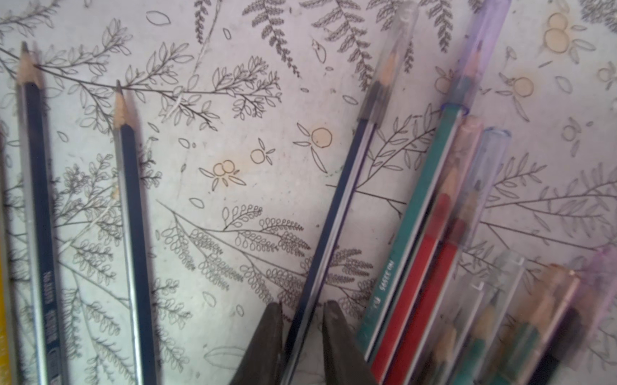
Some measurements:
Prompt: Give me the direct distance from pixel (412, 94) to pixel (426, 158). In mm, please. Digits only.
Response: 26

Prompt: camera to pixel (536, 91) distance pls
In mm, please. Digits only.
Response: 105

Prompt: Pixel (421, 22) is how far from the camera (mm)? Digits only.
Response: 103

Prompt: what is distance of pixel (412, 94) to the camera
In mm, please. Digits only.
Response: 103

Prompt: In this photo, does pixel (578, 98) lie less than 200 mm from the point the shot was taken from? Return a boolean.
Response: True

Prompt: Tell me the distance between the camera and pixel (426, 158). In mm, please. Digits only.
Response: 103

